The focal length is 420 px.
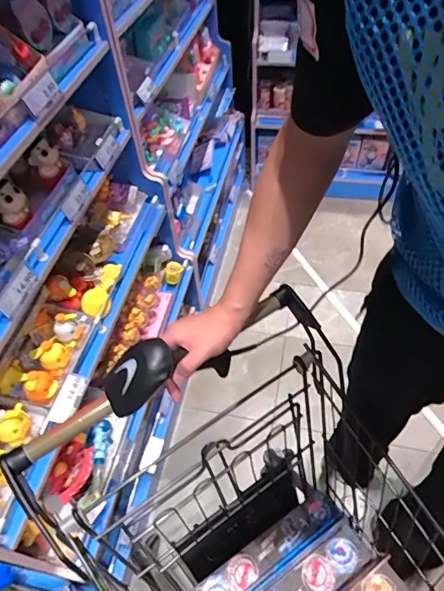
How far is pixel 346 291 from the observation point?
1700 mm

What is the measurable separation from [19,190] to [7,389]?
36.8cm

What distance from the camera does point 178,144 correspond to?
1297mm

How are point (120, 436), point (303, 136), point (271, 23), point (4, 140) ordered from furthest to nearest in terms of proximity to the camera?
point (271, 23), point (120, 436), point (4, 140), point (303, 136)

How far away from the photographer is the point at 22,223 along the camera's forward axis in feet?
2.57

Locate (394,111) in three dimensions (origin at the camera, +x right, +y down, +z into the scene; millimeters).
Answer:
(114, -122, 280)

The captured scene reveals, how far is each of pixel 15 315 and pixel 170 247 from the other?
691 mm

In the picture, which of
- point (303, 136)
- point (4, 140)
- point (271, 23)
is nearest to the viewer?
point (303, 136)

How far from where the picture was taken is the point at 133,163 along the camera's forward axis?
1092 millimetres

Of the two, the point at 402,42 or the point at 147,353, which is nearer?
the point at 402,42

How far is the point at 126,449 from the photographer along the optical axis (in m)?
1.02

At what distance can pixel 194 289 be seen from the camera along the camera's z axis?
60.70 inches

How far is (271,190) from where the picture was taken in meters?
0.51

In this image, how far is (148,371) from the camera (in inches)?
19.76

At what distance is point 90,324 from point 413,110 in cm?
79.4

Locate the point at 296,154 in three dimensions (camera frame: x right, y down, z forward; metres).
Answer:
(0.087, -0.164, 0.495)

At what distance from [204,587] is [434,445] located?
38.38 inches

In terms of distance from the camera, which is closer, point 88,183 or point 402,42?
point 402,42

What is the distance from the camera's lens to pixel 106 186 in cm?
106.8

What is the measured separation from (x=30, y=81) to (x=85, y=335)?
0.49 metres

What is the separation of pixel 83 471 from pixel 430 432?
106.3 cm

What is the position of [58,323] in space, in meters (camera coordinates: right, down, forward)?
(-0.331, 0.057, 0.857)
